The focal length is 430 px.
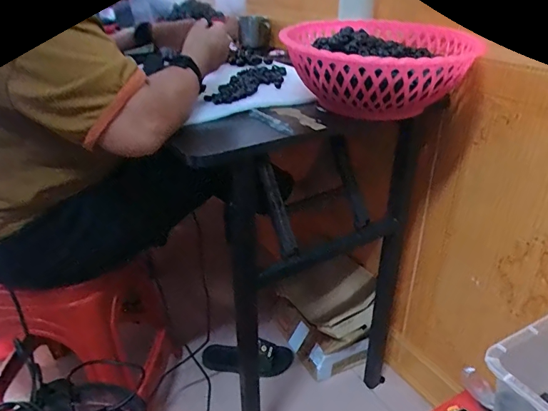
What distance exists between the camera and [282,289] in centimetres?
117.6

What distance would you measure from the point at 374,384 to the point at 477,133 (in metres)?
0.664

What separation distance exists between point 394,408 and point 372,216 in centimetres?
53.7

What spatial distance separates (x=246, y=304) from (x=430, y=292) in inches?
17.68

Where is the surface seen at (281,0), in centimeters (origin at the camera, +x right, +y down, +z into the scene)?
(2.0, -54.3, 112.9)

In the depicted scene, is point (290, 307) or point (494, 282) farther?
point (290, 307)

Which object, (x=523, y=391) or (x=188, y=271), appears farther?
(x=188, y=271)

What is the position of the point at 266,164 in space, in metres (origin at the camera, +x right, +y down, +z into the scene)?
(-0.012, -0.066, 0.684)

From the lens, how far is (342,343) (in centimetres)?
104.6

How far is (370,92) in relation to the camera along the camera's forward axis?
1.918 feet

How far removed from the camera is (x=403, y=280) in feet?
3.301

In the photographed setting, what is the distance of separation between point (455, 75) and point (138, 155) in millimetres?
470

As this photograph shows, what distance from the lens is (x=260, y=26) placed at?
122.3 centimetres

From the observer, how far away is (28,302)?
73.1 cm

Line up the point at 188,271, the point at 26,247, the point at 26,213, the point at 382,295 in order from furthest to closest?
the point at 188,271
the point at 382,295
the point at 26,247
the point at 26,213

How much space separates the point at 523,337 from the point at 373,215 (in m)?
0.449

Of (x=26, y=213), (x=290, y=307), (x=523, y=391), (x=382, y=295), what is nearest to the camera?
(x=523, y=391)

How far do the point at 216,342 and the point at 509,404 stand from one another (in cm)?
86.3

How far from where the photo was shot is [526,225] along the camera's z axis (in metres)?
0.705

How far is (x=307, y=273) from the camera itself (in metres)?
1.183

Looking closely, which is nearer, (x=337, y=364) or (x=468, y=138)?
(x=468, y=138)

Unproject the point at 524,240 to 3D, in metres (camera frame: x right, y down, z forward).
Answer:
(0.419, 0.058, 0.716)

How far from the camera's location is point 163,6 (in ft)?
3.990
